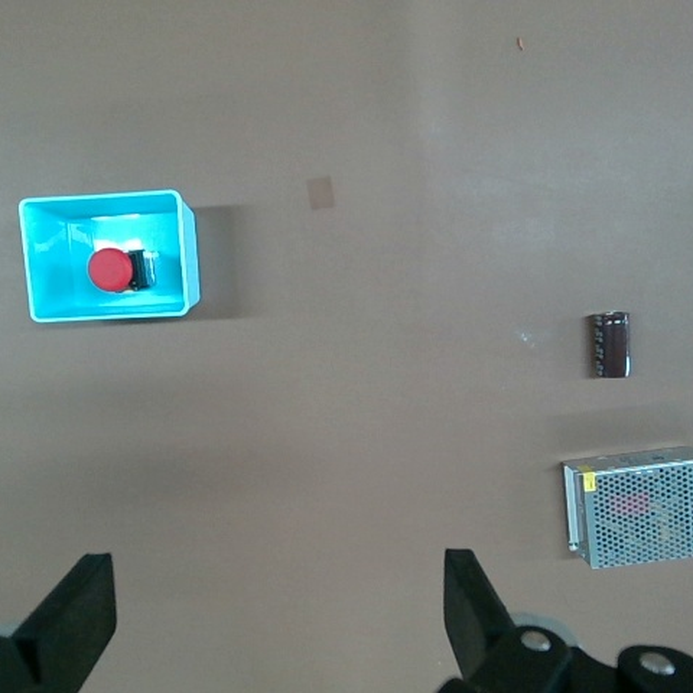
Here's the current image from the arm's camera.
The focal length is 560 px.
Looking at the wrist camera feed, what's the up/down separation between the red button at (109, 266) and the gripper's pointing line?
0.108 meters up

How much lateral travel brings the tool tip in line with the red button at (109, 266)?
0.170 meters to the left

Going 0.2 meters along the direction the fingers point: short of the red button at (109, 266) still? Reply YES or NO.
YES

